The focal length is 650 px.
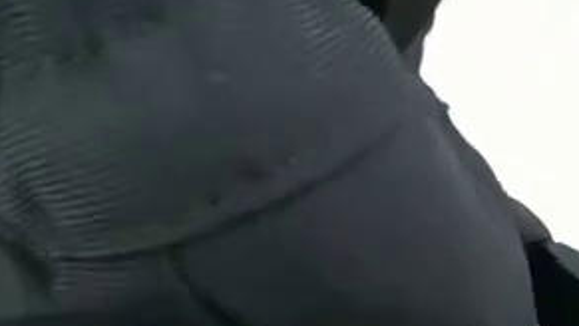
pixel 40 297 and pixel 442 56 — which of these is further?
pixel 442 56

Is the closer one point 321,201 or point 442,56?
point 321,201

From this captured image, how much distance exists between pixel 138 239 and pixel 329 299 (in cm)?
2.1

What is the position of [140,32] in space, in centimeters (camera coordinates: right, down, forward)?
(-1.4, -1.3, 6.5)

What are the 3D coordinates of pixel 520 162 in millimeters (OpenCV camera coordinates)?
(135, -1, 365)

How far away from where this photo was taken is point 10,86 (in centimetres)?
6.8

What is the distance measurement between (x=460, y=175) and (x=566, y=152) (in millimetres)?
342

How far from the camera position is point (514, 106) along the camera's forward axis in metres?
0.381

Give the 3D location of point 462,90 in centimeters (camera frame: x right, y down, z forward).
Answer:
(10.3, -4.3, 37.4)

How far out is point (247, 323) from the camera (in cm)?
7.2

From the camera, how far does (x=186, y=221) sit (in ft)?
0.219

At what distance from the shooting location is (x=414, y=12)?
110mm

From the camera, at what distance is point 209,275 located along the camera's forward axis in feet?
0.230

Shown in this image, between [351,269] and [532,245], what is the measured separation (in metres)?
0.045

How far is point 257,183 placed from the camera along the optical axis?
0.066 m

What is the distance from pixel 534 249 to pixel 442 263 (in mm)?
36

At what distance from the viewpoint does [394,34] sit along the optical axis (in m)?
0.112

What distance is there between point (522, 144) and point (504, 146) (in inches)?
0.52

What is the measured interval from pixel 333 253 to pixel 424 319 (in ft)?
0.044

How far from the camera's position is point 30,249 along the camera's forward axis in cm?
7.4
